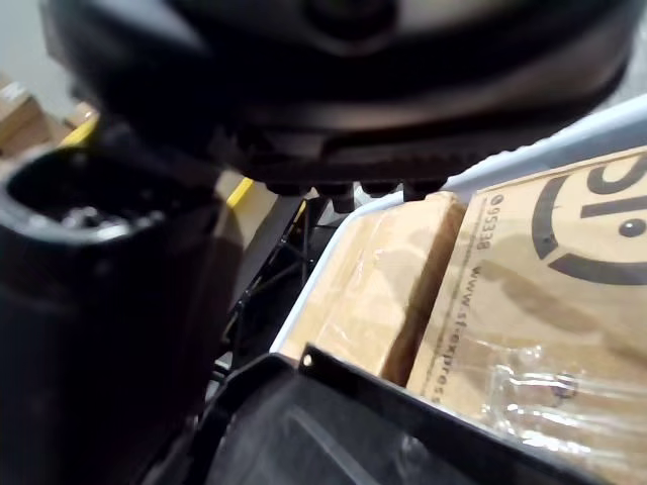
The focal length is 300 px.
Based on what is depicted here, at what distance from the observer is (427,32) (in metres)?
0.044

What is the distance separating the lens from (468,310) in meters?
0.209

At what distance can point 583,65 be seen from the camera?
4.9cm

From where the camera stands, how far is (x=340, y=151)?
0.202 feet

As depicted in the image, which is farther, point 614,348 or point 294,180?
point 614,348

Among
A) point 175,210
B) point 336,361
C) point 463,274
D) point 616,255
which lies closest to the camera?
point 175,210

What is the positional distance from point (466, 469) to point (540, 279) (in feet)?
0.516

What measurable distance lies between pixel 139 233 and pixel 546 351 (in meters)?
0.195

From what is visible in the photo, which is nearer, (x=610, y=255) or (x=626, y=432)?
(x=626, y=432)

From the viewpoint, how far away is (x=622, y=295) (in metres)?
0.151

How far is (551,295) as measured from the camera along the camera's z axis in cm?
17.9

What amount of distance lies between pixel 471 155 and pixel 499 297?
0.167 metres

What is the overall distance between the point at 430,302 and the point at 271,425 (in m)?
0.155

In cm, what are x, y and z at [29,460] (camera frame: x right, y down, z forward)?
(-4.9, 3.4, 4.8)

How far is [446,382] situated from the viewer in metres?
0.190

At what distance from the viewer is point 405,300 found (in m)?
0.238

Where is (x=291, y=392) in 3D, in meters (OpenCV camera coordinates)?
(-0.016, 0.061, 0.130)

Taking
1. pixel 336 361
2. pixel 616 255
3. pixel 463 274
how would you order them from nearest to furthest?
pixel 336 361
pixel 616 255
pixel 463 274

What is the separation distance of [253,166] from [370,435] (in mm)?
88

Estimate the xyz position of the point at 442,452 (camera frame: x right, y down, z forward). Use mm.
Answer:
(29, 52, 78)

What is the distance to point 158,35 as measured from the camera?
0.137 ft

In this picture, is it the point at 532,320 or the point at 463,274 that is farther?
the point at 463,274

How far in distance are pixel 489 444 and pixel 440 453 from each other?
2.0 cm
